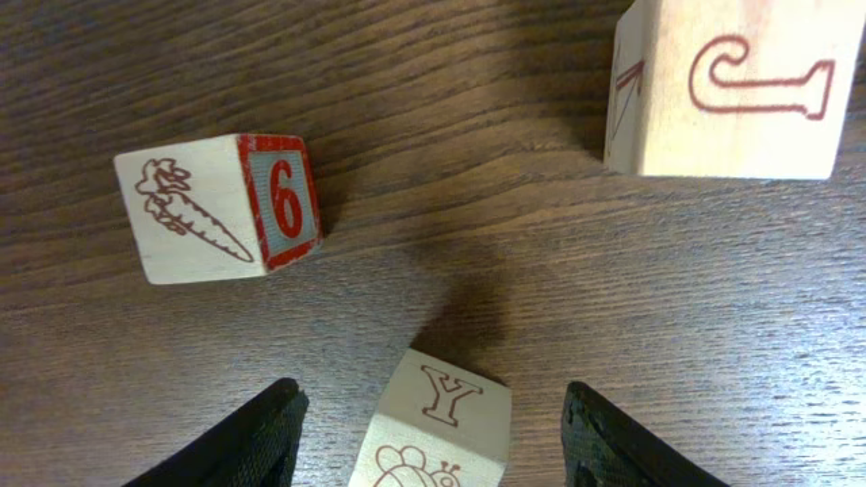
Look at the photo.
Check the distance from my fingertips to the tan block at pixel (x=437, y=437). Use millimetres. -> Something like 7 mm.
